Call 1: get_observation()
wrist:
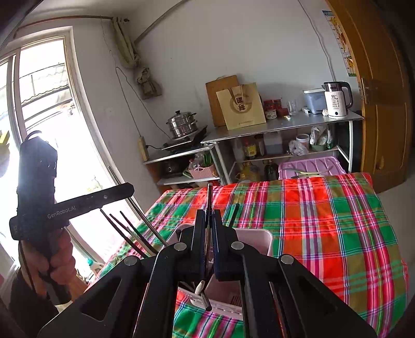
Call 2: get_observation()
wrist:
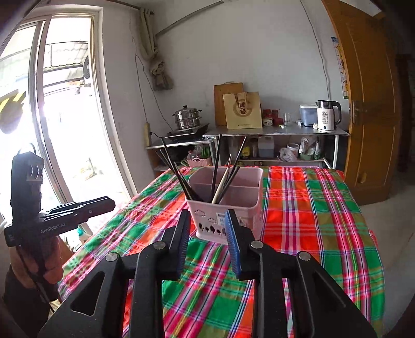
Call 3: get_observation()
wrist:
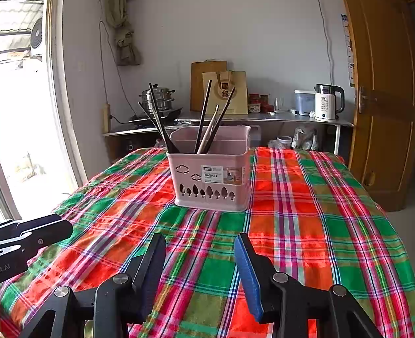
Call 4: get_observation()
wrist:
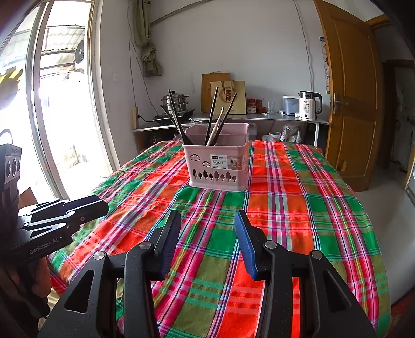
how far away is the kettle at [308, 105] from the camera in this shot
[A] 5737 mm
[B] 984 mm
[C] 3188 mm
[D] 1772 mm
[B] 984 mm
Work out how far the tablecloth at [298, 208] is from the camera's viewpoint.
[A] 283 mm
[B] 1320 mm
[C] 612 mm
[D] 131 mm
[A] 283 mm
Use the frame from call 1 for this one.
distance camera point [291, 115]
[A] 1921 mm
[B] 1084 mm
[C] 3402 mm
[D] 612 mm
[B] 1084 mm
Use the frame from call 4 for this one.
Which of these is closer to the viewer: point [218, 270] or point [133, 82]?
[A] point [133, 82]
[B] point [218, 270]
[B] point [218, 270]
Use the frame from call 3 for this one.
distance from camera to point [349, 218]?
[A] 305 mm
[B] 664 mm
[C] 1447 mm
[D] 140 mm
[A] 305 mm
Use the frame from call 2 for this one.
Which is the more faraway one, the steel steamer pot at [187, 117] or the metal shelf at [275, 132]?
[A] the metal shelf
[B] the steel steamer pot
[B] the steel steamer pot
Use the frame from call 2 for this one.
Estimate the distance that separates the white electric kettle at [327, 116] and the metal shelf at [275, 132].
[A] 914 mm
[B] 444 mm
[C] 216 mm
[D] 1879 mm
[B] 444 mm
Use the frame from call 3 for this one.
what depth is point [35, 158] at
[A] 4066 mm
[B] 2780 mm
[B] 2780 mm
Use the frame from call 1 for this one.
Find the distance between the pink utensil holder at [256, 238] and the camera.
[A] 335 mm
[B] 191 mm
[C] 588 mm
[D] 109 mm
[B] 191 mm
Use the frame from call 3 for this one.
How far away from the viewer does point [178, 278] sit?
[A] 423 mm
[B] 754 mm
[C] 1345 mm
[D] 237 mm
[D] 237 mm
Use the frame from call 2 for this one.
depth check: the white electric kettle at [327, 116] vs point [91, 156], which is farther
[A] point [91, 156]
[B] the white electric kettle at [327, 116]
[A] point [91, 156]
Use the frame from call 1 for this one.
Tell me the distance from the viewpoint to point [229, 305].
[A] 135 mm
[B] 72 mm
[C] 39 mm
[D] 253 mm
[A] 135 mm
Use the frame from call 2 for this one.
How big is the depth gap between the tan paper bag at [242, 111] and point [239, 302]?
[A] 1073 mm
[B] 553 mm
[A] 1073 mm
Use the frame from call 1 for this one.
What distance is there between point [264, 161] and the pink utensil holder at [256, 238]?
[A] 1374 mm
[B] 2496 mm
[A] 1374 mm
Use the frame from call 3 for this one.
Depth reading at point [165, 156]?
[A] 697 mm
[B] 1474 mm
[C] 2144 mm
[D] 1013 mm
[A] 697 mm
